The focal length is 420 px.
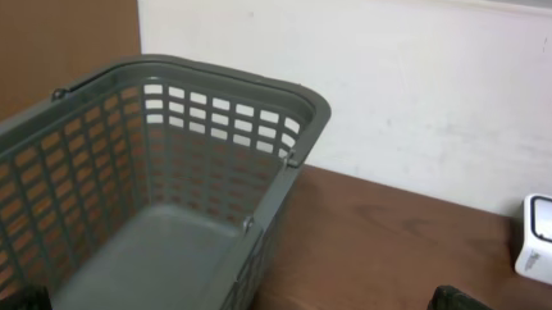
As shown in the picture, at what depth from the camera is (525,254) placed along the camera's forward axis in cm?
66.2

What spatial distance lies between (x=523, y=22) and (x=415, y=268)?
402mm

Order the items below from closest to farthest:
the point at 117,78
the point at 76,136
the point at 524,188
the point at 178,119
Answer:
the point at 76,136
the point at 117,78
the point at 178,119
the point at 524,188

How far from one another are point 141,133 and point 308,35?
13.87 inches

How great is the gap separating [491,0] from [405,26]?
122mm

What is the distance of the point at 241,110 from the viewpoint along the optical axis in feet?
1.875

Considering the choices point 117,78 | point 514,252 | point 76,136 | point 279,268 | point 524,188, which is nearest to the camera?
point 76,136

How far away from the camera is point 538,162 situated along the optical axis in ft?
2.421

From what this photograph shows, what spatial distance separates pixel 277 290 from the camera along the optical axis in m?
0.607

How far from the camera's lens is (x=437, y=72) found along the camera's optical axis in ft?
2.362

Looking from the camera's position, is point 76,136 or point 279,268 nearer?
point 76,136

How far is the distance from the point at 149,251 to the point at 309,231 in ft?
0.887

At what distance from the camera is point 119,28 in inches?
30.64

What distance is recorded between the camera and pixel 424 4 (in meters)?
0.678

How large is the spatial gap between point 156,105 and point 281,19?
0.303 meters

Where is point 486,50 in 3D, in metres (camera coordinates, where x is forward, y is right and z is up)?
(0.683, 0.326, 0.163)

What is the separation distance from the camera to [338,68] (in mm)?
768

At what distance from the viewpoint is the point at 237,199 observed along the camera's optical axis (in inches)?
24.51

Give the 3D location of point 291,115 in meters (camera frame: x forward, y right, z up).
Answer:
(0.522, 0.017, 0.048)

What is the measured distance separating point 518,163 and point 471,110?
12.3cm

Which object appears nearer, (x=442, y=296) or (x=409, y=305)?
(x=442, y=296)

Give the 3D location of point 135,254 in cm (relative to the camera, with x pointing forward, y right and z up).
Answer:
(59.4, -20.8, -14.6)

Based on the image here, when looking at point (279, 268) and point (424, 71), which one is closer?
point (279, 268)
